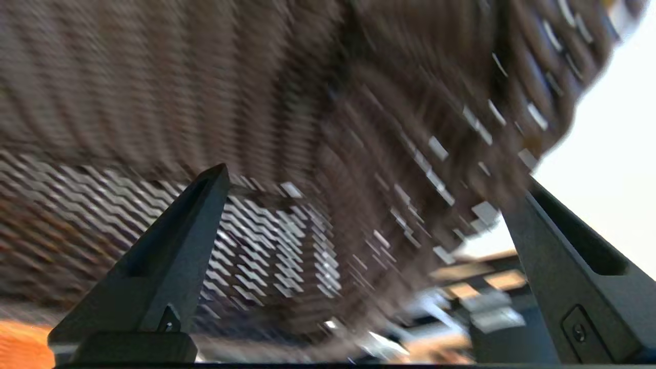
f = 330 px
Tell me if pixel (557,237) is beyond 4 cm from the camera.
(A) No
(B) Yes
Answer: (B)
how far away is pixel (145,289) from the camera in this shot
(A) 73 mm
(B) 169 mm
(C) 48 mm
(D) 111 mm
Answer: (A)
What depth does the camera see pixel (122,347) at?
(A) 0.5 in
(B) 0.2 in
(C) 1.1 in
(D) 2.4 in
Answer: (D)
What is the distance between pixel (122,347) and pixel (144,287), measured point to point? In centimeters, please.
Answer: 1.5 cm.
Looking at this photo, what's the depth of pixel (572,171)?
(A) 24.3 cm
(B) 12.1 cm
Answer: (A)
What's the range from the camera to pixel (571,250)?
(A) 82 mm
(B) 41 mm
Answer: (A)
